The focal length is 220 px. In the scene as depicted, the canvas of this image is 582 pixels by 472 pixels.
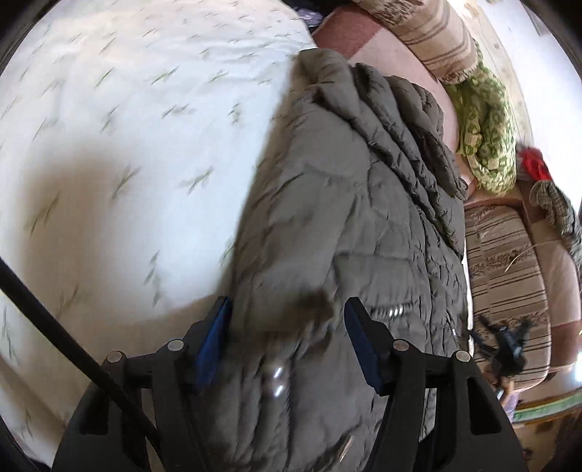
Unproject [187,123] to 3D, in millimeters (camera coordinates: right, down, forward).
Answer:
(-69, -81, 124)

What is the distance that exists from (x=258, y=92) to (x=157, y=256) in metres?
0.178

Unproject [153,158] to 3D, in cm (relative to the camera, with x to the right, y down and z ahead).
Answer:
(-7.8, -4.9, 10.4)

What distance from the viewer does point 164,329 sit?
0.088 metres

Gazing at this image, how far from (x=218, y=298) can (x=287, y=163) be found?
3.95 inches

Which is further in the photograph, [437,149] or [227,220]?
[437,149]

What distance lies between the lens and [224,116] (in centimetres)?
14.6

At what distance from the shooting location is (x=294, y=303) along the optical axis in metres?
0.117

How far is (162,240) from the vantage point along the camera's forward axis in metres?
0.099

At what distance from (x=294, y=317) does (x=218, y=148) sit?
0.117 m

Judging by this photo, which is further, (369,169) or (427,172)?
(427,172)

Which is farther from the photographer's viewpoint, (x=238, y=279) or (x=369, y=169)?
(x=369, y=169)

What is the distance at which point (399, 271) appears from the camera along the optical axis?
187mm

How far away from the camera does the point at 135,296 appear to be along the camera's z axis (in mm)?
83

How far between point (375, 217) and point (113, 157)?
201mm

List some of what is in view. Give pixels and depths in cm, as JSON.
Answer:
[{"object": "white sheet", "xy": [120, 153], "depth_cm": 9.1}]

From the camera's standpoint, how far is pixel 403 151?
10.22 inches

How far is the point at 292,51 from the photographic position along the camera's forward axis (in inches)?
10.25
